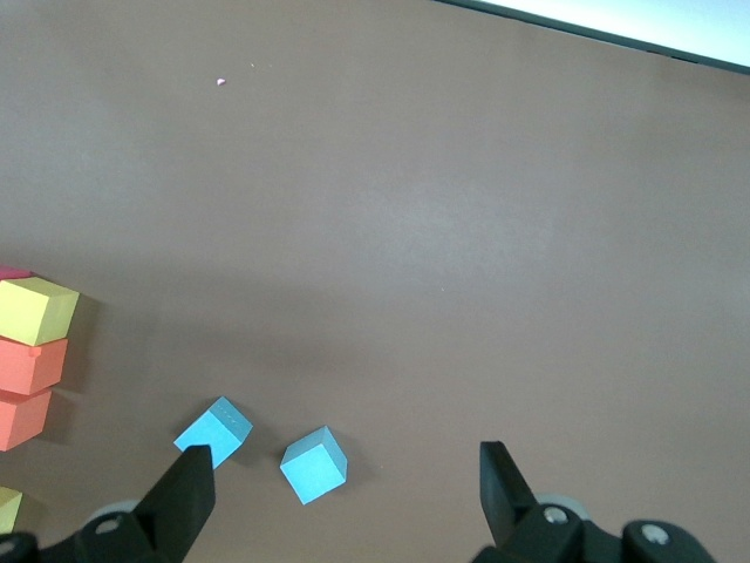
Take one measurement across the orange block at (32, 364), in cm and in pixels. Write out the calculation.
Actual span ≈ 5.8 cm
Opposite edges: (32, 393), (33, 346)
Span in the image = √((33 − 32)² + (393 − 346)²) = 47 px
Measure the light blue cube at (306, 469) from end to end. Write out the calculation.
Actual span ≈ 7.8 cm
Opposite edges: (287, 480), (341, 450)
Span in the image = √((341 − 287)² + (480 − 450)²) = 62 px
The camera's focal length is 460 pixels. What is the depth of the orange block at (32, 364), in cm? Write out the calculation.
Distance from the camera = focal length × actual span / span in the image = 460 × 5.8 / 47 = 56.8 cm
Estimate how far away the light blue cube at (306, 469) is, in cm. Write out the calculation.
Distance from the camera = focal length × actual span / span in the image = 460 × 7.8 / 62 = 57.9 cm
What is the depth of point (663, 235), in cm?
61.3
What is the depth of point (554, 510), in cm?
10.5
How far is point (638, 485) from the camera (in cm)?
63.6
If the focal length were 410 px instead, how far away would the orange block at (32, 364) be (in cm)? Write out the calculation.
Distance from the camera = focal length × actual span / span in the image = 410 × 5.8 / 47 = 50.6 cm
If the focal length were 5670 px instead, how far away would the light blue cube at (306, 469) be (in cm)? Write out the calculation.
Distance from the camera = focal length × actual span / span in the image = 5670 × 7.8 / 62 = 713.3 cm
